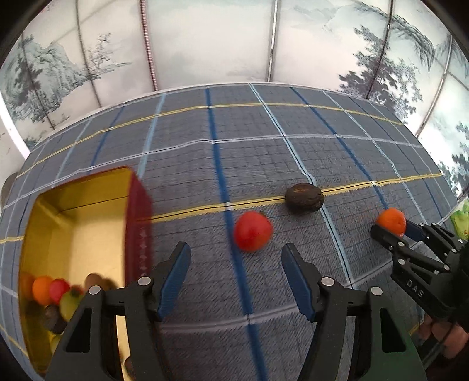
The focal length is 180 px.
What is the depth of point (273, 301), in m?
0.130
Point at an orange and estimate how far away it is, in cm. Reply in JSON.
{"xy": [385, 220], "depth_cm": 14.6}
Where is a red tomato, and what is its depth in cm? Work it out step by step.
Pixel: (253, 228)
Opposite edges: (237, 245), (266, 217)
Span in the image = sqrt((266 - 237)^2 + (245 - 217)^2) = 40 px
Physical span ≈ 3.3 cm
Depth = focal length * physical span / span in the image = 180 * 3.3 / 40 = 14.8 cm
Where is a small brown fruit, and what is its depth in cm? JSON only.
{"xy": [303, 197], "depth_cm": 15.9}
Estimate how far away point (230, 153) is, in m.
0.226
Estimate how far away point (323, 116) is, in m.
0.301
